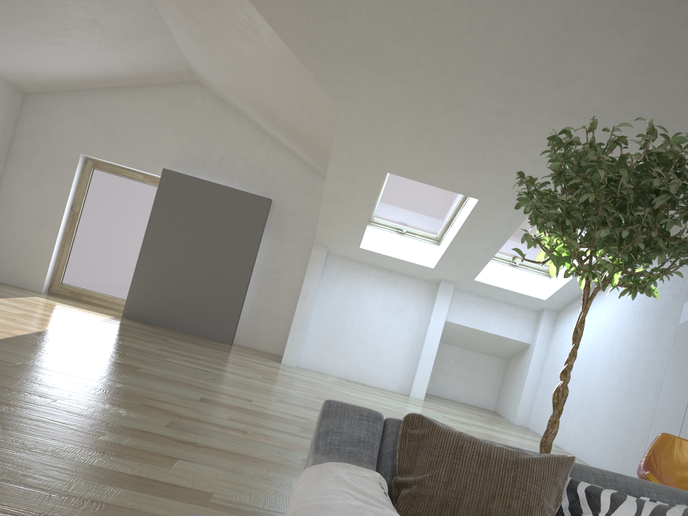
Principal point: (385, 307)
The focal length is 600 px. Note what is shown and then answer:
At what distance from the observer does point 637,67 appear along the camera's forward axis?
14.7 ft

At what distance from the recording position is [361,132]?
5.83m

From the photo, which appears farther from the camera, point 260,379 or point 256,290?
point 256,290

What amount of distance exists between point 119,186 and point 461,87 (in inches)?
246

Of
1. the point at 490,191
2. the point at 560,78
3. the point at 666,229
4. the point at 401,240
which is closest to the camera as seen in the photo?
the point at 666,229

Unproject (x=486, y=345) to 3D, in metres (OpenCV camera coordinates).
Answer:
(1.56, 0.59, 9.15)

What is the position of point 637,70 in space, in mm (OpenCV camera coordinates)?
(1905, -1784, 4496)

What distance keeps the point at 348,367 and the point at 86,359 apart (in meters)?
4.04

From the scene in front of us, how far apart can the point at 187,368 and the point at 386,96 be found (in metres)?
3.19

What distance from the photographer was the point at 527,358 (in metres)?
8.71

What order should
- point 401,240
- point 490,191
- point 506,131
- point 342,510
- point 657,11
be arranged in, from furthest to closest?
1. point 401,240
2. point 490,191
3. point 506,131
4. point 657,11
5. point 342,510

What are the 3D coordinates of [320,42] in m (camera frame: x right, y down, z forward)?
(-0.53, -2.18, 4.90)

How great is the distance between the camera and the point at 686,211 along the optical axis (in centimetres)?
215

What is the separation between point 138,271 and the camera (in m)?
8.65

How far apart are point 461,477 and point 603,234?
105 centimetres

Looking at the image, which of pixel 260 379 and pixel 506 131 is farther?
pixel 260 379

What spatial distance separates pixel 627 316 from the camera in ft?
21.9

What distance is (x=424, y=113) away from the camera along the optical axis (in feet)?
17.7

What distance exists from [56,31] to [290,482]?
6.60 m

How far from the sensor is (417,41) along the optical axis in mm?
4678

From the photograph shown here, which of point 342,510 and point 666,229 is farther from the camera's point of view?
point 666,229

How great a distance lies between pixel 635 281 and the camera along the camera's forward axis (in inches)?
93.6

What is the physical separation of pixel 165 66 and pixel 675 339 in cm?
738
